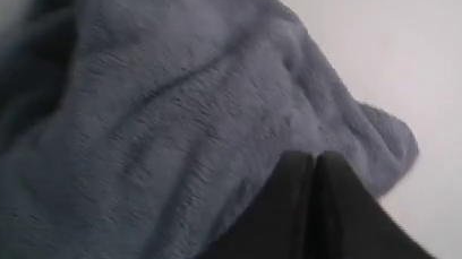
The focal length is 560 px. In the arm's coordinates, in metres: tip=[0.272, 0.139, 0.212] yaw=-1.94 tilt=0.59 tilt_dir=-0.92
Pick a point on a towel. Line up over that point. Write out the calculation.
Towel: pixel (137, 98)
Spot straight below the gripper: (222, 184)
Error right in the picture ≈ -0.031 m
Error up in the picture ≈ 0.033 m
Picture right, in the arm's axes = (cos(yaw), sin(yaw)) = (cos(-1.94), sin(-1.94)) = (-0.361, -0.933)
Picture up, in the arm's axes = (-sin(yaw), cos(yaw)) = (0.933, -0.361)
Move = error right · picture right + error up · picture up = -0.031 · (-0.361, -0.933) + 0.033 · (0.933, -0.361) = (0.042, 0.017) m
Target = tip + move = (0.272, 0.139) + (0.042, 0.017) = (0.314, 0.156) m
Length of the move = √(0.042² + 0.017²) = 0.045 m
Lined up before moving (within 0.02 m)? 0.045 ≥ 0.02, so no
